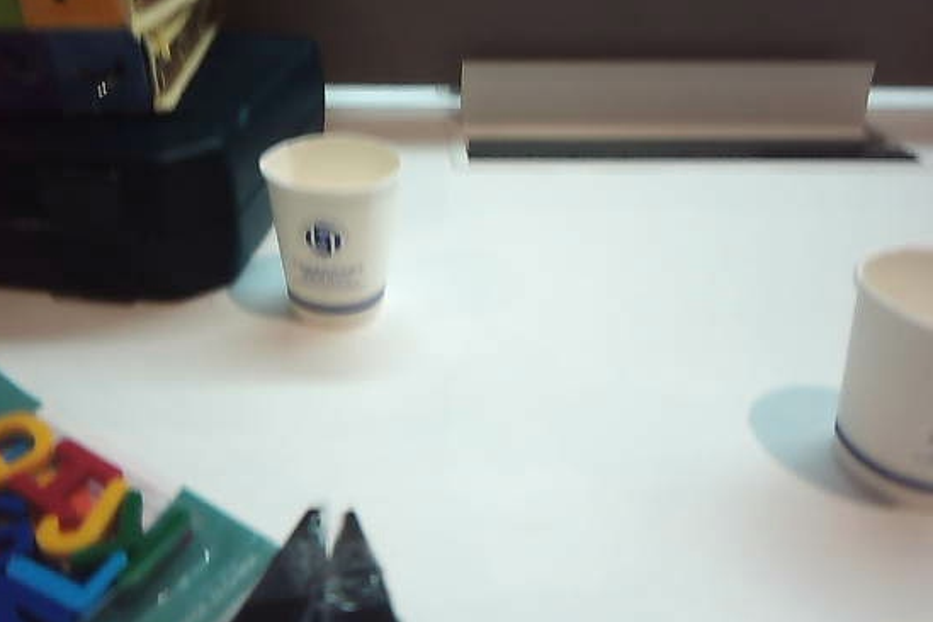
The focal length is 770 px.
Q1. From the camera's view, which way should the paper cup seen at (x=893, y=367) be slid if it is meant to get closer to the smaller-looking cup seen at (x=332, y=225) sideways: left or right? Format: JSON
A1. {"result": "left"}

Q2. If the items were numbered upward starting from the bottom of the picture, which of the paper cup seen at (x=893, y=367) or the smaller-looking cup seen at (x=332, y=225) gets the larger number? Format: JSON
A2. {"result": "the smaller-looking cup"}

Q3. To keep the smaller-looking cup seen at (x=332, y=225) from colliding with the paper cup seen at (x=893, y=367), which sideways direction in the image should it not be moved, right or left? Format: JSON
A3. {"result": "right"}

